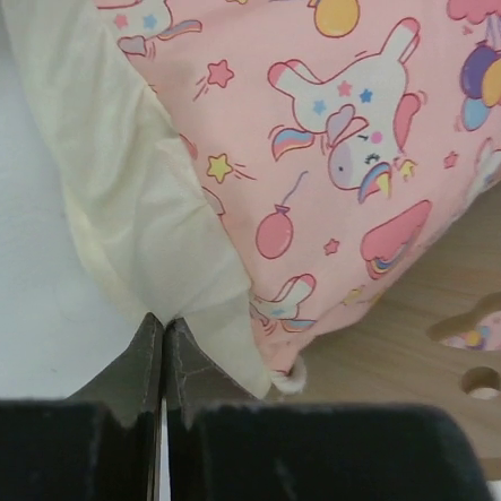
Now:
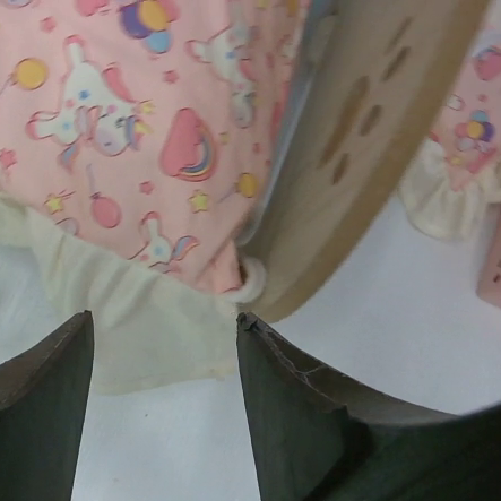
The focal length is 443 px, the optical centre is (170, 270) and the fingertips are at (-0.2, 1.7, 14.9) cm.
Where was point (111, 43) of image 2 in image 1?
[439, 70]
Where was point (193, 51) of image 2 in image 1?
[482, 151]
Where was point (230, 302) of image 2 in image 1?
[270, 380]
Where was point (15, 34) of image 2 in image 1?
out of view
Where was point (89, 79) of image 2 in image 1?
[386, 85]
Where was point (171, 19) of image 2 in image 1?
out of view
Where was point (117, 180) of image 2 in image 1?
[314, 213]
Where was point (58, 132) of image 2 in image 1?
[303, 104]
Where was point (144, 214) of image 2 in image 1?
[304, 271]
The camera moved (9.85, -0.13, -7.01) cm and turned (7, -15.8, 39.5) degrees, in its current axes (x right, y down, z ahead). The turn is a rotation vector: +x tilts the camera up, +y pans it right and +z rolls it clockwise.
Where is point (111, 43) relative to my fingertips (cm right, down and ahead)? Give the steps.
In image 1: (439, 70)
Lens distortion: small
With the camera's turn undone = (439, 70) rotated by (-7, 15.8, -39.5) degrees = (393, -75)
Shift in x = 393 - 111 = 282 px
Pixels from centre = 393 - 170 = 223 px
Depth = (focal length * move right - pixels from centre * move ahead) / shift = (443 * 9.85 - 223 * (-7.01)) / 282 = (4363.55 - (-1563.23)) / 282 = 5926.78 / 282 = 21.0 cm
Right of the camera = (x - centre x) * depth / focal length = (111 - 170) * 21.0 / 443 = -2.8 cm
Down from the camera = (y - centre y) * depth / focal length = (43 - 270) * 21.0 / 443 = -10.8 cm
From the fingertips = (right, down, depth) - fingertips = (-2.8, -10.8, 21.0) - (-0.2, 1.7, 14.9) = (-2.6, -12.5, 6.1) cm
Would closing now pinch that exact spot? no
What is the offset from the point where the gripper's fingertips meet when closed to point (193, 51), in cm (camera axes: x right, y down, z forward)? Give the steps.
In image 1: (482, 151)
Lens distortion: small
With the camera's turn undone = (482, 151) rotated by (-7, 15.8, -39.5) degrees = (502, -58)
Shift in x = 502 - 193 = 309 px
Pixels from centre = 502 - 170 = 332 px
Depth = (focal length * move right - pixels from centre * move ahead) / shift = (443 * 9.85 - 332 * (-7.01)) / 309 = (4363.55 - (-2327.32)) / 309 = 6690.87 / 309 = 21.7 cm
Right of the camera = (x - centre x) * depth / focal length = (193 - 170) * 21.7 / 443 = 1.1 cm
Down from the camera = (y - centre y) * depth / focal length = (51 - 270) * 21.7 / 443 = -10.7 cm
From the fingertips = (right, down, depth) - fingertips = (1.1, -10.7, 21.7) - (-0.2, 1.7, 14.9) = (1.3, -12.4, 6.8) cm
Would closing now pinch that exact spot? no
